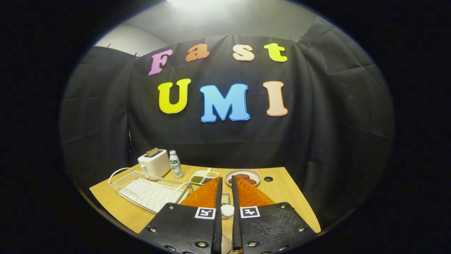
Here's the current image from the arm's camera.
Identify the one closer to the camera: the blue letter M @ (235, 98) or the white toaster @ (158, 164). white toaster
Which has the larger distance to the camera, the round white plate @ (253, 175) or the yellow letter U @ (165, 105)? yellow letter U
